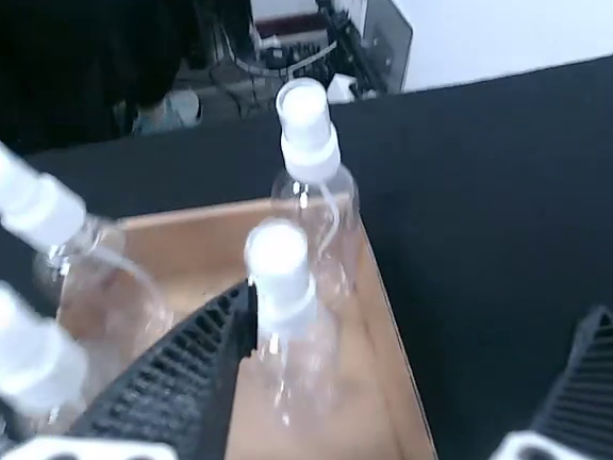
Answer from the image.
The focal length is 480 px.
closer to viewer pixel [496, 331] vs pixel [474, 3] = Pixel [496, 331].
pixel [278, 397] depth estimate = 0.248 m.
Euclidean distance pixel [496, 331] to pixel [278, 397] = 0.122 m.
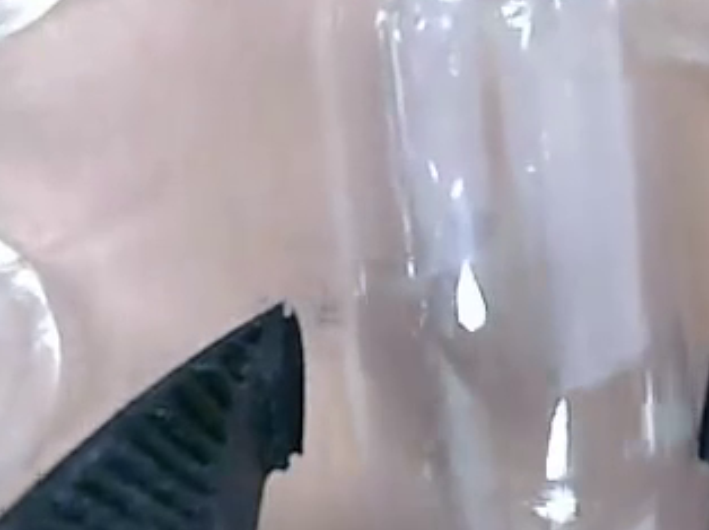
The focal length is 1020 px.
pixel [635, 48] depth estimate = 0.143 m.
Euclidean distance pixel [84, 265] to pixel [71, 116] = 0.021 m.
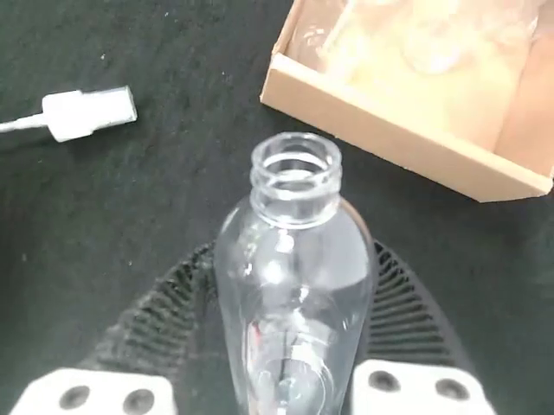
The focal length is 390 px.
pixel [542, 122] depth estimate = 0.221 m.
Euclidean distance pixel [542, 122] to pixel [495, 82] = 0.051 m.
